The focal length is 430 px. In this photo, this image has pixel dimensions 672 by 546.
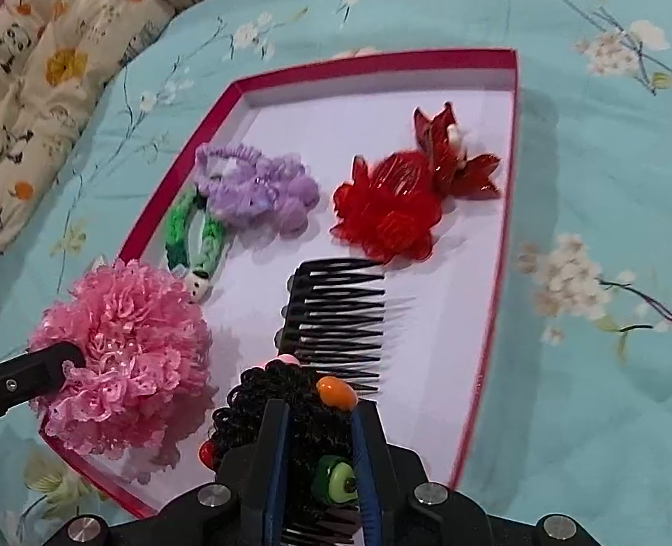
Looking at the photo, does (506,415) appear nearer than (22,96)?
Yes

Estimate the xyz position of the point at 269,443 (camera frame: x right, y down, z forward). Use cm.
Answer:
(-1.5, 4.0, 9.4)

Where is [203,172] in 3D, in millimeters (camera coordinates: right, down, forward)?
(-84, -66, 262)

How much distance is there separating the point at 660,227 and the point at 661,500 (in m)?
0.125

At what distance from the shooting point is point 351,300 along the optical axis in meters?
0.183

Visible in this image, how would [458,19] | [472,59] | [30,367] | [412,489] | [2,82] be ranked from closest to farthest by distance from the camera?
[412,489]
[30,367]
[472,59]
[458,19]
[2,82]

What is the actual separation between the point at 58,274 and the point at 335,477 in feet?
1.070

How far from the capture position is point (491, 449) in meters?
0.145

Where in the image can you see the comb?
(336, 311)

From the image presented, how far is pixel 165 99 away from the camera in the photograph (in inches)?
15.63

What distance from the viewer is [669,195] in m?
0.170

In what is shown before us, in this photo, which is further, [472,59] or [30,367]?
[472,59]

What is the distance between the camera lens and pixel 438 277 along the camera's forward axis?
0.189 m

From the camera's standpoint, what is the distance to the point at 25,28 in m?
0.415

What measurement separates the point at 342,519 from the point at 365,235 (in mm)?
124

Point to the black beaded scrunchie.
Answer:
[273, 402]

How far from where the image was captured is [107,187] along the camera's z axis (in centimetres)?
36.5

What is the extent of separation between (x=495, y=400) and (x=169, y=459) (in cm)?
15.2

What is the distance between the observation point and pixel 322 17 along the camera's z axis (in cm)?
33.8
